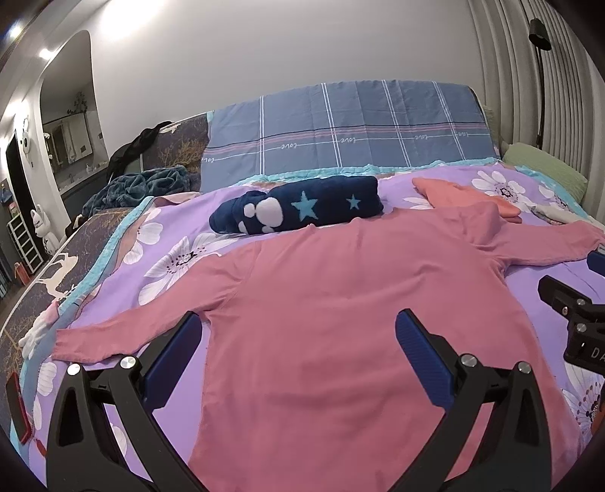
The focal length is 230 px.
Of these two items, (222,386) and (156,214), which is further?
(156,214)

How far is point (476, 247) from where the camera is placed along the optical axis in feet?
0.934

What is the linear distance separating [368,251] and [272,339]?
7.46 inches

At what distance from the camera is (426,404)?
14.4 cm

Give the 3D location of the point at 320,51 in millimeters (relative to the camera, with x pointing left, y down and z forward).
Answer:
(-105, -1044, 917)

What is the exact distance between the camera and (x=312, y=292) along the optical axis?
0.293 m

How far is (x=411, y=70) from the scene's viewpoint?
926mm

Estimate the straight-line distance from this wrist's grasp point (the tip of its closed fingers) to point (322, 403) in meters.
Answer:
0.112

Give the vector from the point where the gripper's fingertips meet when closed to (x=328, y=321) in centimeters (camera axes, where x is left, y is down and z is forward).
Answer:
(-3.2, 4.9, 12.0)

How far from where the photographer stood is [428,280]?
0.878ft

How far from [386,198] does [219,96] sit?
3.609ft

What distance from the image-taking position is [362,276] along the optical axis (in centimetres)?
30.1

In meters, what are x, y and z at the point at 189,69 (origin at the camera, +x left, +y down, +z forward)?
(0.659, -1.046, 0.962)

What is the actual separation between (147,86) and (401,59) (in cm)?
156.1

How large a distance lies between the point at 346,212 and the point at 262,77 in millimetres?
1059

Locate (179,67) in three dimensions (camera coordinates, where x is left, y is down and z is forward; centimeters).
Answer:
(73.1, -108.3, 94.6)

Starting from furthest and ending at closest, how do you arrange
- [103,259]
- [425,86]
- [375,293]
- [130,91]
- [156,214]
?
[130,91]
[425,86]
[156,214]
[103,259]
[375,293]

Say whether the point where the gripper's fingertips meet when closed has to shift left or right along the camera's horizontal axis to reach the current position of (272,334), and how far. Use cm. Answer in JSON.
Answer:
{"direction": "left", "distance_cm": 3.1}

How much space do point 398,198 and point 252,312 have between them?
0.426 m

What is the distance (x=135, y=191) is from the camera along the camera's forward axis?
83.1 centimetres

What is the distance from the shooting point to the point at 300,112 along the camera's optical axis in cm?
92.5

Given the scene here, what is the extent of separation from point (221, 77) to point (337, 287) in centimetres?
131.9

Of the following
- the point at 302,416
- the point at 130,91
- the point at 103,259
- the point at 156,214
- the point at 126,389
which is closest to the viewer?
the point at 126,389

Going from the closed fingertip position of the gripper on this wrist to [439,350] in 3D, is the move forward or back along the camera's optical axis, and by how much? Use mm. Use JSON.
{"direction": "back", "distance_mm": 59}

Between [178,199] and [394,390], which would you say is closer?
[394,390]

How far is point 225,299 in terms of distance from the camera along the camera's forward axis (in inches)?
11.71

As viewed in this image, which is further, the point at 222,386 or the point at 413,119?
the point at 413,119
